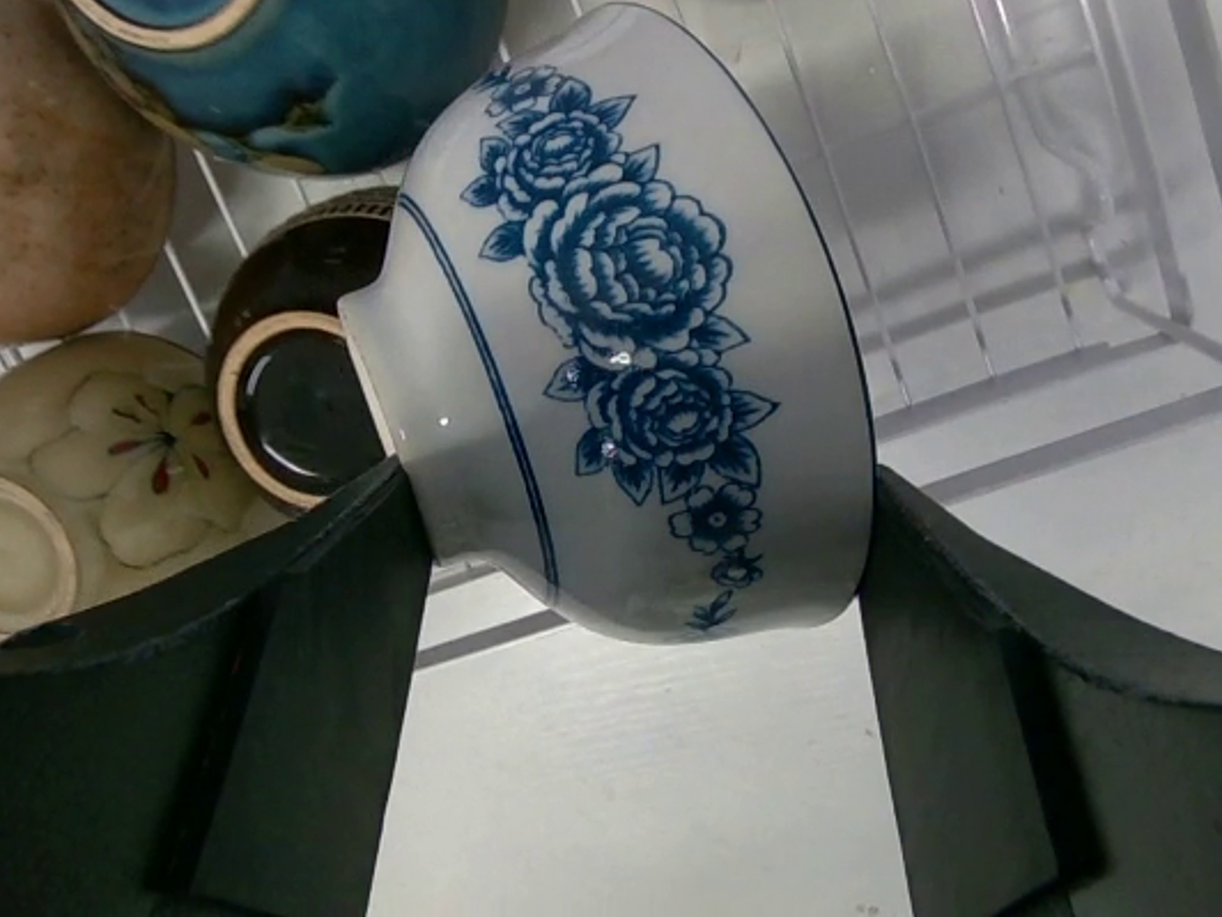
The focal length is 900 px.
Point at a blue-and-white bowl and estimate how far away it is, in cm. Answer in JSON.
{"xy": [623, 297], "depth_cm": 11.5}
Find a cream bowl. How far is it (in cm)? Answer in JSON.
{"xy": [95, 469], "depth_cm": 25.6}
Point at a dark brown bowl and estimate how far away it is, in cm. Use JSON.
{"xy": [299, 391], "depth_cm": 23.2}
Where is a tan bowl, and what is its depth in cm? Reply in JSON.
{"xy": [37, 157], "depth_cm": 24.6}
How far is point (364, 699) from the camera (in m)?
0.112
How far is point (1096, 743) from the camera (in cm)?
6.3
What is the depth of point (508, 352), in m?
0.118
